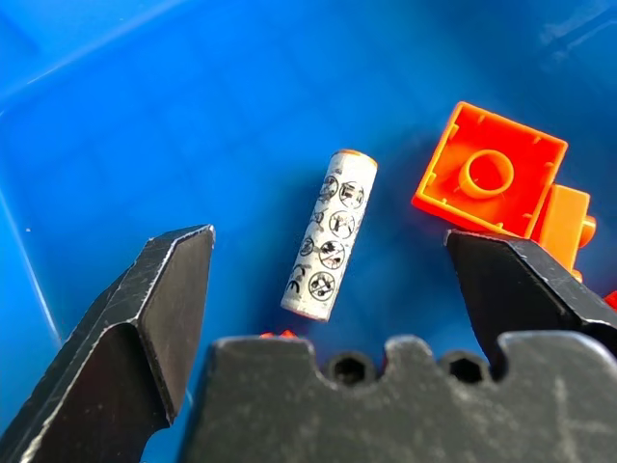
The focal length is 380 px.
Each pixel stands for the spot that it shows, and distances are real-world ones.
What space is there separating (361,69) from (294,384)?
0.12 m

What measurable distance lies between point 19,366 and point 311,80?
0.13 metres

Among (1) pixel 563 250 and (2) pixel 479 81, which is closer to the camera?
(1) pixel 563 250

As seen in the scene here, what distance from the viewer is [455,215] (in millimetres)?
106

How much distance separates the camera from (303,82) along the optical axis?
0.13 metres

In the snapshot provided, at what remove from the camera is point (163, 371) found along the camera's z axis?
0.07 m

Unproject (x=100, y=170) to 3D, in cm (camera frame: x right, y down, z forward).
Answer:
(-7.1, -2.1, 13.1)

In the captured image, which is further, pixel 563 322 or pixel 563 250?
pixel 563 250

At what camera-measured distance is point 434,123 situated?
126 mm

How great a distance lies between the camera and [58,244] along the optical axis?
0.413ft

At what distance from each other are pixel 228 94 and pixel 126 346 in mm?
100

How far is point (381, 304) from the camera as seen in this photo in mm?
113

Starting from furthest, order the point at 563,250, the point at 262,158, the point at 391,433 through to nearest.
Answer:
the point at 262,158, the point at 563,250, the point at 391,433

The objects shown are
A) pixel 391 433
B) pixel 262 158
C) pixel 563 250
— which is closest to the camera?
pixel 391 433

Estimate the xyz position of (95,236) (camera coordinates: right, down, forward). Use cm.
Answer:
(-6.9, 0.2, 12.5)

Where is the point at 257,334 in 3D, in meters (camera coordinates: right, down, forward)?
(-0.014, 0.031, 0.113)

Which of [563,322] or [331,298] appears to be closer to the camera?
[563,322]

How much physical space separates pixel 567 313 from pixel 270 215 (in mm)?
83

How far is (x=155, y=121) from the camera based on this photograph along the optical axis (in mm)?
134

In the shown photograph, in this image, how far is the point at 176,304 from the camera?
2.95 inches

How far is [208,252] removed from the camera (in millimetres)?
106

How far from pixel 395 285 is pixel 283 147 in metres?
0.06

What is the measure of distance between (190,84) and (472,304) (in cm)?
11.8
